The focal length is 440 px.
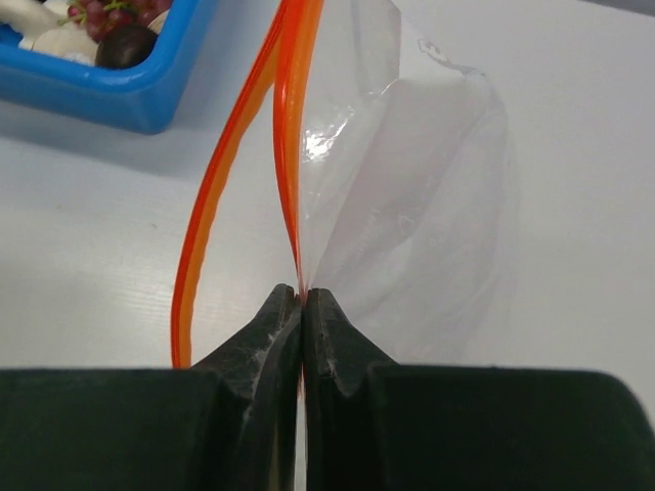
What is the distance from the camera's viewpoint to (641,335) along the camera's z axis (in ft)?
1.42

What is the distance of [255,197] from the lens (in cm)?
42.5

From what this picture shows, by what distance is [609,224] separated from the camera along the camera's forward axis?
46.4 cm

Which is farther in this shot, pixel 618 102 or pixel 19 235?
pixel 618 102

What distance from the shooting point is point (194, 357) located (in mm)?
378

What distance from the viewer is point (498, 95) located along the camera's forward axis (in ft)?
1.61

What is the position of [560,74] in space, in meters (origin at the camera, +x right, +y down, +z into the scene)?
(0.268, -0.197, 0.515)

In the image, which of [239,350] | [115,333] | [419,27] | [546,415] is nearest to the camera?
[546,415]

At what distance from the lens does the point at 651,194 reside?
0.48 m

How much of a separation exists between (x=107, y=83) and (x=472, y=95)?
1.172 ft

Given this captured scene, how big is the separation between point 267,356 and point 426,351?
33.4 cm

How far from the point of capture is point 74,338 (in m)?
0.37

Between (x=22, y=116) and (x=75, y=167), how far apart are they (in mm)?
80

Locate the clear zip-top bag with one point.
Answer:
[411,206]

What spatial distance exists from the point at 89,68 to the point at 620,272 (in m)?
0.51

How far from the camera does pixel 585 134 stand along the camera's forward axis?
49.4cm

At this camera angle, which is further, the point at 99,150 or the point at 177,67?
the point at 99,150

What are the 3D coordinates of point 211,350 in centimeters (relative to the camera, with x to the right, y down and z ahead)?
(-10.2, 9.1, 38.1)
